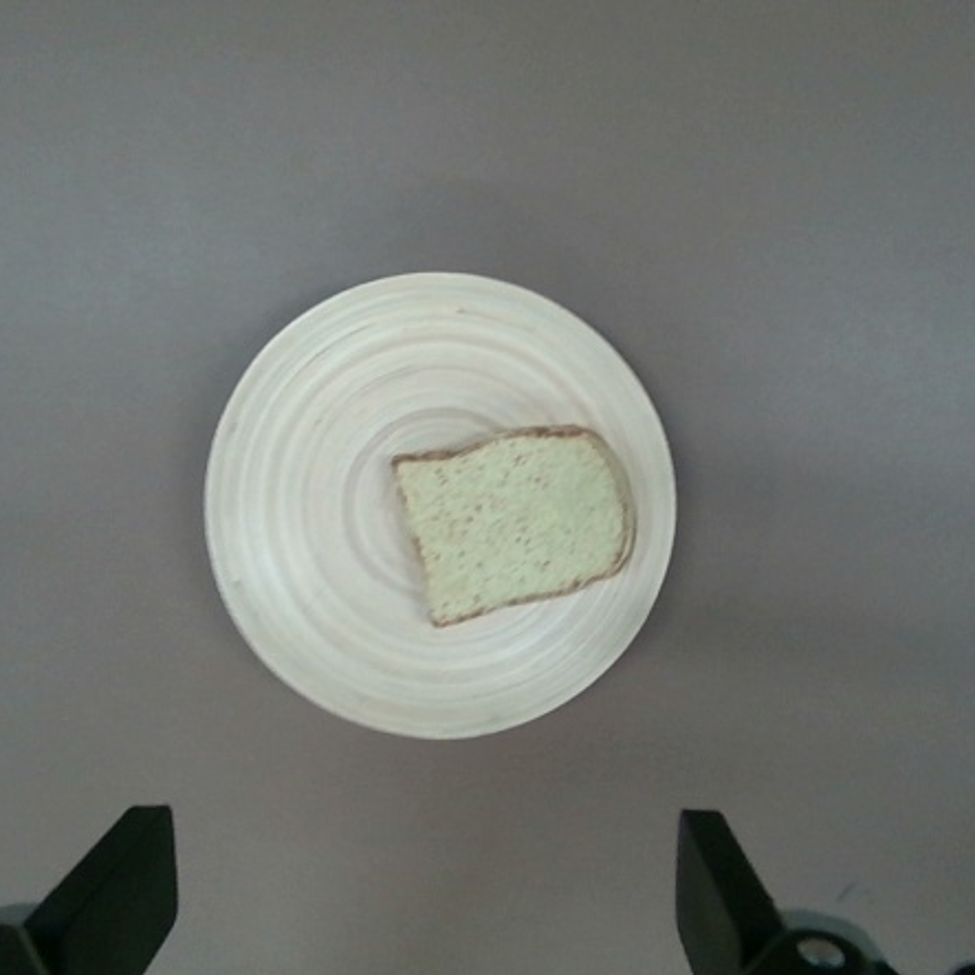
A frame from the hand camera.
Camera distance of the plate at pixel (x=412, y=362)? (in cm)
55.9 centimeters
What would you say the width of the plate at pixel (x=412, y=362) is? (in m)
0.308 meters
